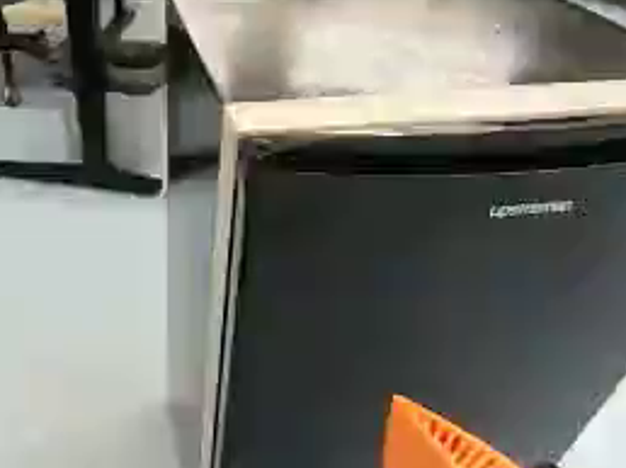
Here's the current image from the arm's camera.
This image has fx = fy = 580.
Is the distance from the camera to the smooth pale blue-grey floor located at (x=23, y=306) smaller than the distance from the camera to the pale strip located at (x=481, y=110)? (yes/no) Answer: No.
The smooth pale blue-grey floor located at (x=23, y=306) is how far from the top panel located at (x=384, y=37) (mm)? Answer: Close to 1077 millimeters.
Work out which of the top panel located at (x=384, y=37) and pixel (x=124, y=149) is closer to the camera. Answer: The top panel located at (x=384, y=37) is nearer the lens.
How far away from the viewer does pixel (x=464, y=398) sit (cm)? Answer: About 67.2 centimeters.
